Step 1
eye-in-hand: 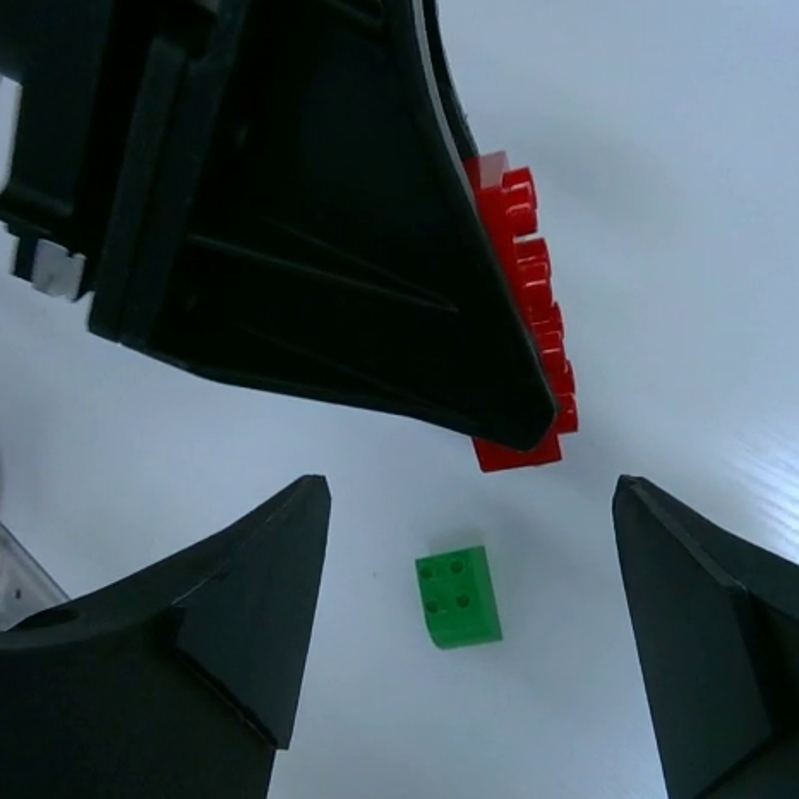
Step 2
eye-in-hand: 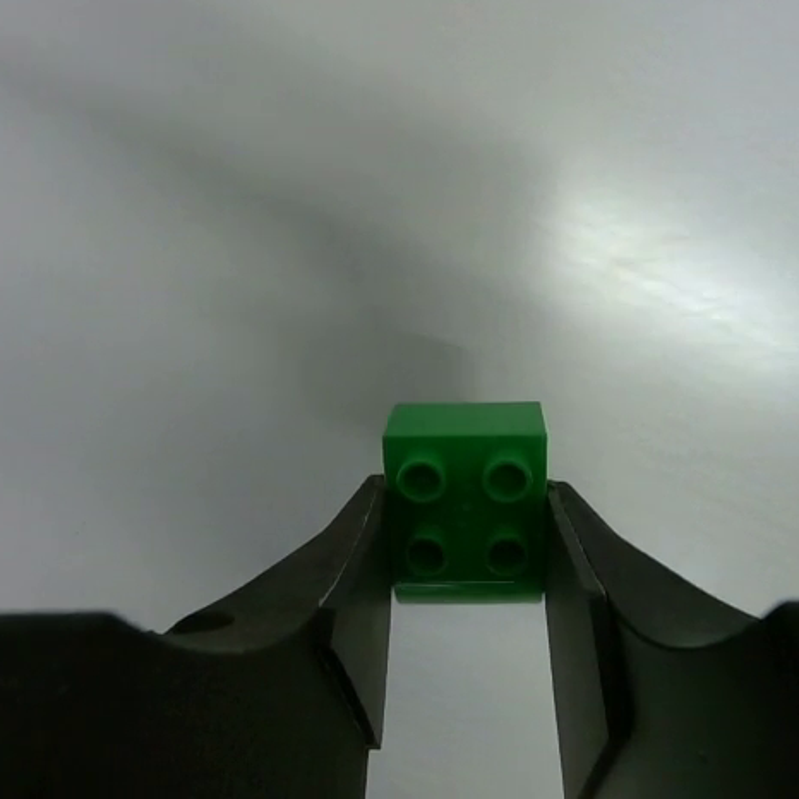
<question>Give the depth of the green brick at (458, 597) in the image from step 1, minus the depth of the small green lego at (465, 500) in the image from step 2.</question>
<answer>7.7 inches</answer>
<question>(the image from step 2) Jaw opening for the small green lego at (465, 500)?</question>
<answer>1.2 inches</answer>
